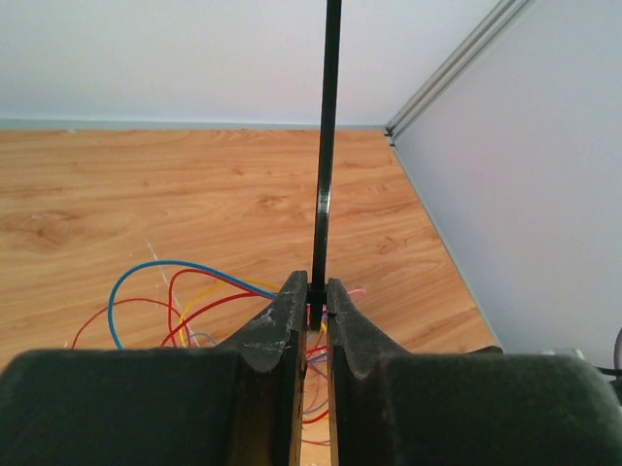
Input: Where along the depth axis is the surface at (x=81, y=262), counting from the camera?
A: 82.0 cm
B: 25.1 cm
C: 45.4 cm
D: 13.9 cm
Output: C
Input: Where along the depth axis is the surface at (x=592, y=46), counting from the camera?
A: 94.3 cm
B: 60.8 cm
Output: B
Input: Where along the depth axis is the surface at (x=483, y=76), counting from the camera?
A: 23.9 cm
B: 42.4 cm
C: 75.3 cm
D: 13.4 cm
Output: C
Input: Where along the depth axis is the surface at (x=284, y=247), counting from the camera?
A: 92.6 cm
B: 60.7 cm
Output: B
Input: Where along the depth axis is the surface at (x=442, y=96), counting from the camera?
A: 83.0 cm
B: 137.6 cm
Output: A
